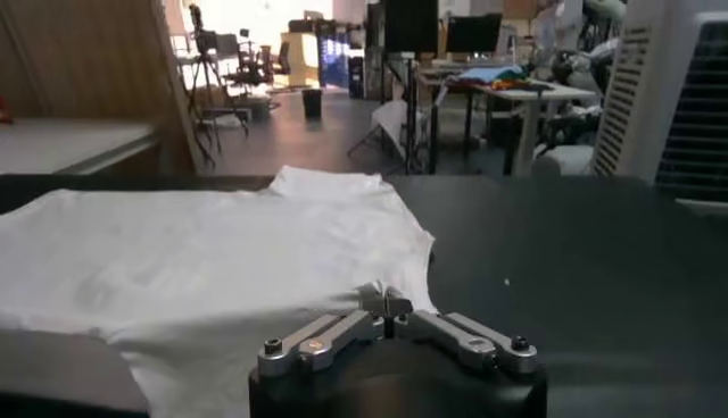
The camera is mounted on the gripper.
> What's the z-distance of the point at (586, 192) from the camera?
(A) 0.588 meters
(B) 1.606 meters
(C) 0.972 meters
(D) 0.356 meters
(A) 0.588 meters
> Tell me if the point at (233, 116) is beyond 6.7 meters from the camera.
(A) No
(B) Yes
(A) No
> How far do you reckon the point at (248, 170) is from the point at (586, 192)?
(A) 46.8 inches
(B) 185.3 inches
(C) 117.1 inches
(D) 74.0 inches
(C) 117.1 inches
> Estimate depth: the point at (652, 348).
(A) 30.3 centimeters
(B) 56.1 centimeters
(A) 30.3 centimeters
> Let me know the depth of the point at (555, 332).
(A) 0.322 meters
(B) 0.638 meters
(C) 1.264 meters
(A) 0.322 meters
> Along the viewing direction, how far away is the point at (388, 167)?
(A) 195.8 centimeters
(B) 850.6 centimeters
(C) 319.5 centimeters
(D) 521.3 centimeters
(C) 319.5 centimeters
